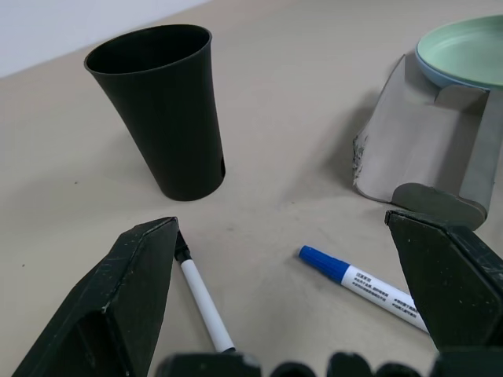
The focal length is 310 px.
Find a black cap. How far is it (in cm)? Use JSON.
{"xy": [182, 250], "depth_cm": 18.7}
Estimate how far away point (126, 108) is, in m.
0.173
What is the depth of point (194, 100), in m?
0.178
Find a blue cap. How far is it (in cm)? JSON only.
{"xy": [324, 263], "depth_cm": 17.1}
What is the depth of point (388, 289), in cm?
15.3
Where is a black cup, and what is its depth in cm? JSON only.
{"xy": [164, 106], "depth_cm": 17.0}
